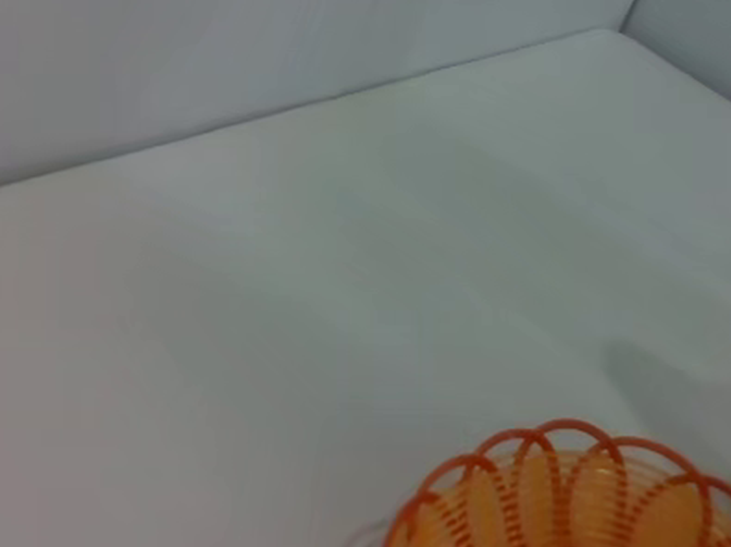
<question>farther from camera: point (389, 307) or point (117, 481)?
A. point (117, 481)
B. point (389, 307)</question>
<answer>B. point (389, 307)</answer>
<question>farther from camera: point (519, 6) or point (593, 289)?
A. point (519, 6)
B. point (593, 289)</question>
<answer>A. point (519, 6)</answer>
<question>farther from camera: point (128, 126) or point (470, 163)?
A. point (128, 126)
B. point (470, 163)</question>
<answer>B. point (470, 163)</answer>
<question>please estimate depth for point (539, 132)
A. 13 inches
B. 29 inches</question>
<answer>B. 29 inches</answer>
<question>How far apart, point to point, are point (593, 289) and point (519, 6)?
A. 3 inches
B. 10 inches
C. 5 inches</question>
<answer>B. 10 inches</answer>
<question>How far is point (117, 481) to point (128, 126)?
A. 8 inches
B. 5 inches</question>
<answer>A. 8 inches</answer>
